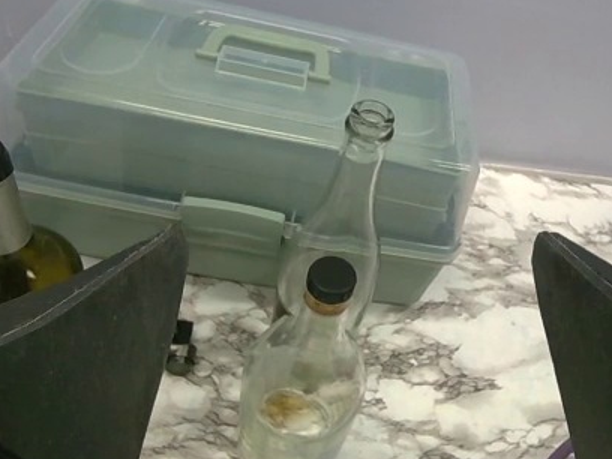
Carrying the dark wine bottle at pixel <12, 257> to the grey-green toolbox at pixel <152, 110> means a horizontal move to the right in the frame.
Sliding the grey-green toolbox at pixel <152, 110> over to the dark wine bottle would move it in the image in this vertical direction: down.
